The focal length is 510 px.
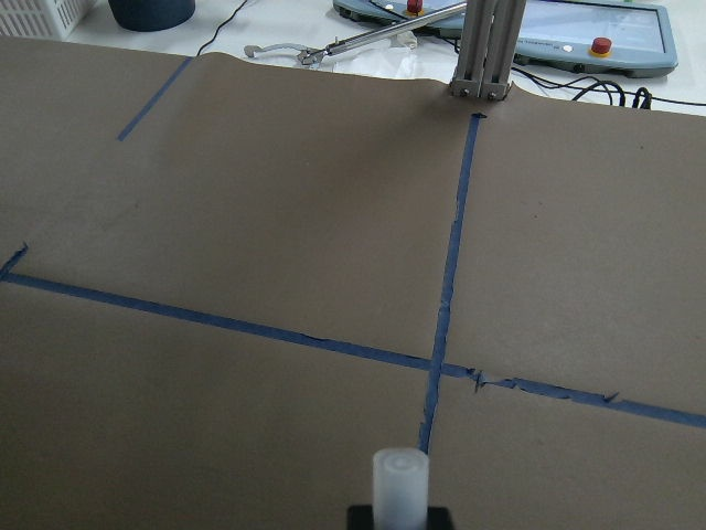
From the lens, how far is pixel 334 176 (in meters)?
0.545

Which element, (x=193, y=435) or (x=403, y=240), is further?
(x=403, y=240)

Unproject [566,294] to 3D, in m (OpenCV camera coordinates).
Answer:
(0.184, 0.027, 0.442)

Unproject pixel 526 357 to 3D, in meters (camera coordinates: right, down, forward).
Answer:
(0.137, 0.074, 0.404)

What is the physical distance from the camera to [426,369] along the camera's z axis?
399mm

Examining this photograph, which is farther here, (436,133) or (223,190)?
(436,133)

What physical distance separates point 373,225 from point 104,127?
0.359 meters

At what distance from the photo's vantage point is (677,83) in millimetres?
823

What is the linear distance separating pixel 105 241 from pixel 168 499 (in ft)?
0.857

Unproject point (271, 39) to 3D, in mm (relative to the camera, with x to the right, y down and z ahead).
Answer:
(-153, -415, 946)

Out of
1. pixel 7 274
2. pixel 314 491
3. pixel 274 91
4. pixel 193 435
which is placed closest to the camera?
pixel 314 491

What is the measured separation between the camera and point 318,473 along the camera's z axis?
350mm

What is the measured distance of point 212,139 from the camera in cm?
58.9

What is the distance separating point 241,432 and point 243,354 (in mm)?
64

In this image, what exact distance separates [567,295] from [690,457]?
0.148 meters

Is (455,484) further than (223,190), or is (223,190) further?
(223,190)

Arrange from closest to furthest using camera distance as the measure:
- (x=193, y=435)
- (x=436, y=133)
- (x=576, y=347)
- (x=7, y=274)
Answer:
(x=193, y=435)
(x=576, y=347)
(x=7, y=274)
(x=436, y=133)

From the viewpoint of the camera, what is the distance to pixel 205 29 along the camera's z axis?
3.198 feet

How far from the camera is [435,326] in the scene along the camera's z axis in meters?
0.424

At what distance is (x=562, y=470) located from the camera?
1.142 ft

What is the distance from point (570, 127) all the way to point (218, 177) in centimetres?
40.4

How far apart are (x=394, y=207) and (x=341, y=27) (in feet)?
1.992

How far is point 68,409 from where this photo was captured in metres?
0.382
